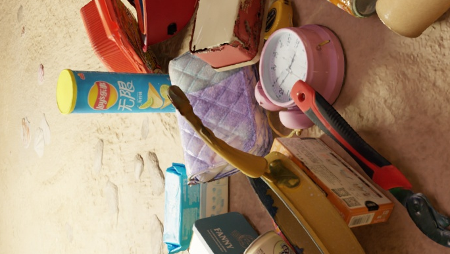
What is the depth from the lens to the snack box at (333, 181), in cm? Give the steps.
Edges: (293, 137), (381, 222)
True size parallel to the image plane: about 14.8 cm
Size in pixels = sqrt((381 - 293)^2 + (222 - 137)^2) = 122 px
Focal length: about 600 px
Depth = focal length * true size / size in pixels = 600 * 14.8 / 122 = 72.8 cm
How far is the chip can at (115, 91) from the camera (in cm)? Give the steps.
Edges: (55, 92), (168, 90)
True size parallel to the image plane: about 18.5 cm
Size in pixels = sqrt((168 - 55)^2 + (92 - 90)^2) = 113 px
Depth = focal length * true size / size in pixels = 600 * 18.5 / 113 = 98.2 cm
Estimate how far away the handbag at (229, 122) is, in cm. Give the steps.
Edges: (187, 51), (211, 181)
True size parallel to the image plane: about 19.3 cm
Size in pixels = sqrt((211 - 187)^2 + (181 - 51)^2) = 132 px
Depth = focal length * true size / size in pixels = 600 * 19.3 / 132 = 87.7 cm
